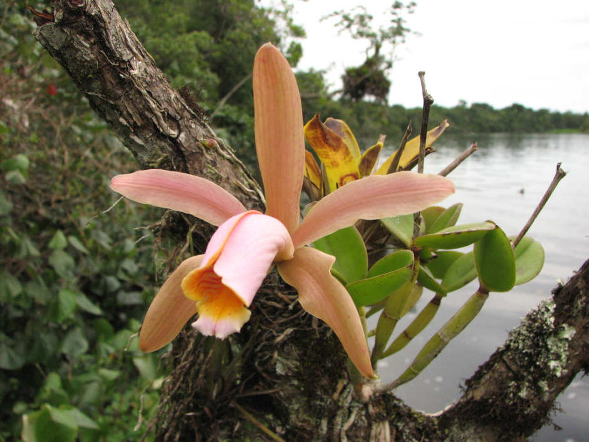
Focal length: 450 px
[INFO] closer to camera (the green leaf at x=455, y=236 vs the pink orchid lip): pink orchid lip
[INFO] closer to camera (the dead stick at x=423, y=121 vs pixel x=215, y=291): pixel x=215, y=291
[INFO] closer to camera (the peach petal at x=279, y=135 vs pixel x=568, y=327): peach petal at x=279, y=135
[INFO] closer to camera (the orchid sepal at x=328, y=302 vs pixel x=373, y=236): orchid sepal at x=328, y=302
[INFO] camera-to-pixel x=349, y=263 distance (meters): 0.156
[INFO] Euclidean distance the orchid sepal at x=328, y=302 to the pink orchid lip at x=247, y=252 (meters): 0.031
